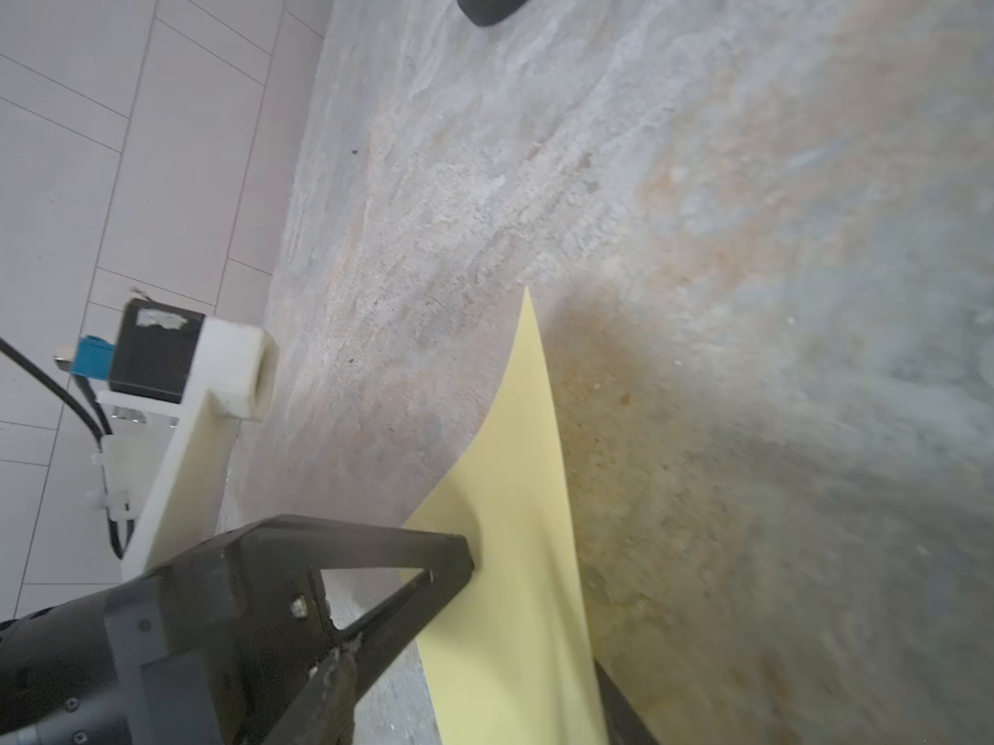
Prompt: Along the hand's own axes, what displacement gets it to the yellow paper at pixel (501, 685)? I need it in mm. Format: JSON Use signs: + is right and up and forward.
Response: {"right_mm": 15, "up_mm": -62, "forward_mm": 41}

